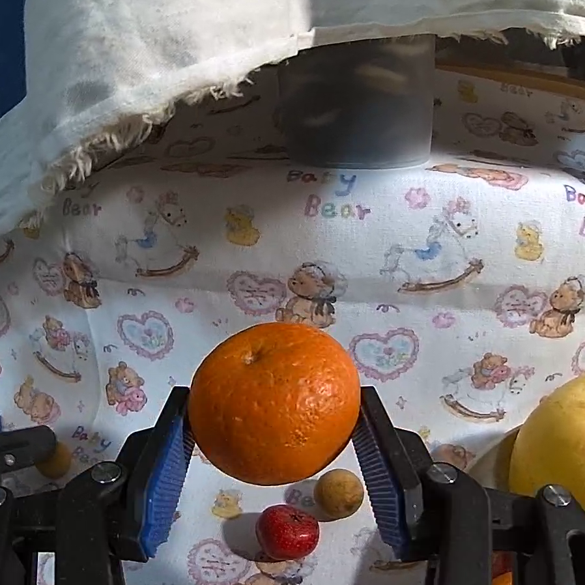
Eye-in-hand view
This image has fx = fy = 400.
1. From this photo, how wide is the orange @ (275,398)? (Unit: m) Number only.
0.044
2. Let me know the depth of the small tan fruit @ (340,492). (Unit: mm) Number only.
162
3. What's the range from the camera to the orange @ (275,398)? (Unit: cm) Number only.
9.2
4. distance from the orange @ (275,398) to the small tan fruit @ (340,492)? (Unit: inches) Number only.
3.9
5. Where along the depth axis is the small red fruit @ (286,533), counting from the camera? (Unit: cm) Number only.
14.3
